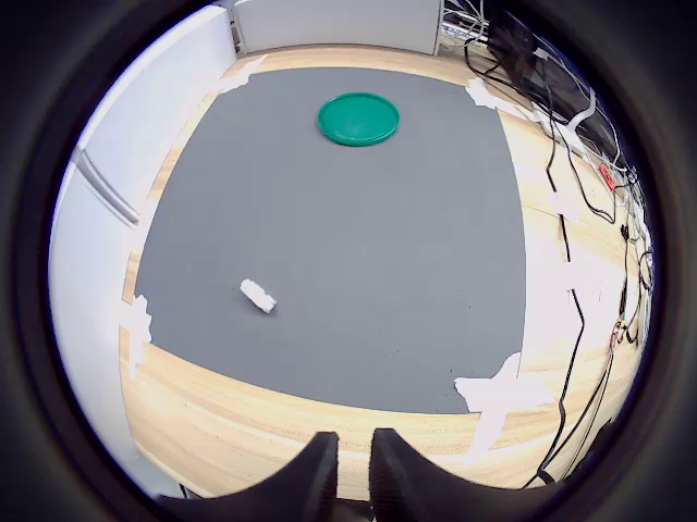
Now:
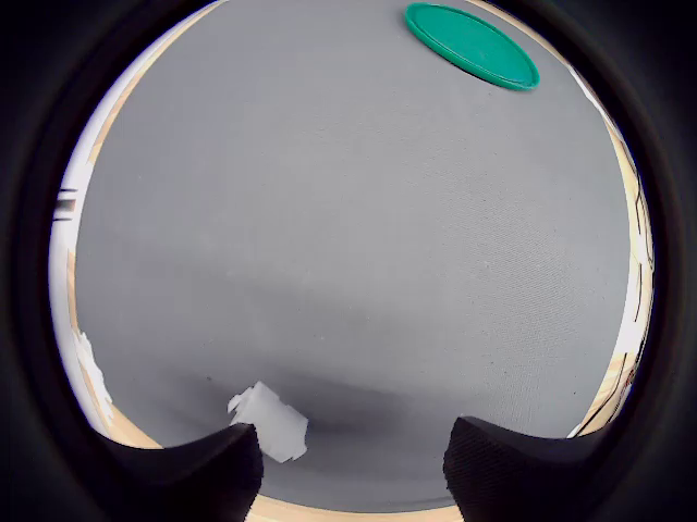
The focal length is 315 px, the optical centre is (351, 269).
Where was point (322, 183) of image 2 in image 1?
[288, 206]
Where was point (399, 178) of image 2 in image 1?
[316, 201]
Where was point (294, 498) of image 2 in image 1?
[271, 383]
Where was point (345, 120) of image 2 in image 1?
[296, 182]
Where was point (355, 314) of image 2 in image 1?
[301, 251]
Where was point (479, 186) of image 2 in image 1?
[352, 197]
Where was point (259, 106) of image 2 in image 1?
[263, 179]
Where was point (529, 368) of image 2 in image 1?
[401, 277]
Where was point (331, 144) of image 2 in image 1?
[291, 192]
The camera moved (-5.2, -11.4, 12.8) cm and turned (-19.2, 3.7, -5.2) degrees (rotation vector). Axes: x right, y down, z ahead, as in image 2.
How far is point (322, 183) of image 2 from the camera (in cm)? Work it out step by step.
Match in image 1: (288, 206)
Lens distortion: small
Corrected for the turn = (288, 206) rotated by (19.2, -3.7, 5.2) degrees = (268, 73)
Disparity in y = 73 − 183 = -110 px
Pixels from centre = 73 − 269 = -196 px
Depth = (focal length × move down − pixels from centre × move ahead) / disparity = (315 × (-11.4) − (-196) × 12.8) / (-110) = (-3591 − (-2508.8)) / (-110) = -1082.2 / (-110) = 9.8 cm
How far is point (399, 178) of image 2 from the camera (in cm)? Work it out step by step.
Match in image 1: (316, 201)
Lens distortion: small
Corrected for the turn = (316, 201) rotated by (19.2, -3.7, 5.2) degrees = (301, 71)
Disparity in y = 71 − 178 = -107 px
Pixels from centre = 71 − 269 = -198 px
Depth = (focal length × move down − pixels from centre × move ahead) / disparity = (315 × (-11.4) − (-198) × 12.8) / (-107) = (-3591 − (-2534.4)) / (-107) = -1056.6 / (-107) = 9.9 cm
